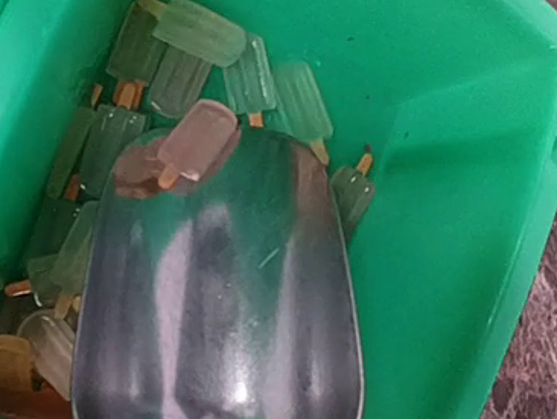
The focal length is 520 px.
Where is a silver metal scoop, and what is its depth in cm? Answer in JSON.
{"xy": [218, 374], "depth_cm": 11.2}
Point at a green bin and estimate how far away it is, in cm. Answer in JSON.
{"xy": [445, 64], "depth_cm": 13.4}
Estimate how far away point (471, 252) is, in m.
0.121
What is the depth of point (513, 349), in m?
0.216
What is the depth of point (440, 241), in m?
0.132
